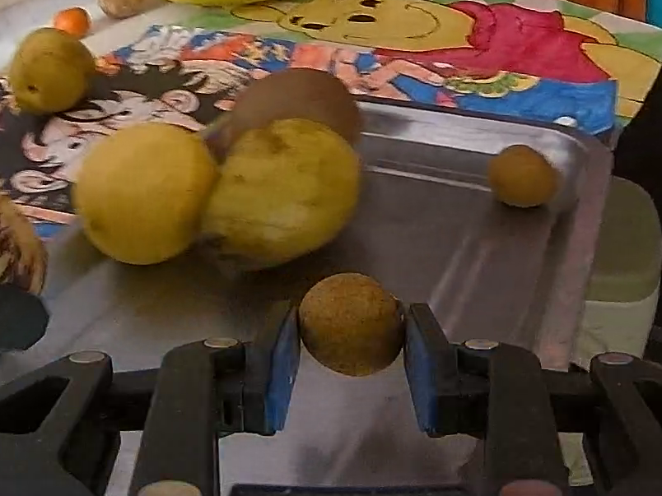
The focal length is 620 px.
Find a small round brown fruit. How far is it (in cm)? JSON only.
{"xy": [351, 326], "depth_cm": 13.3}
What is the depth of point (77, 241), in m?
0.240
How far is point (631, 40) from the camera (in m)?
0.473
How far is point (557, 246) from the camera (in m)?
0.228
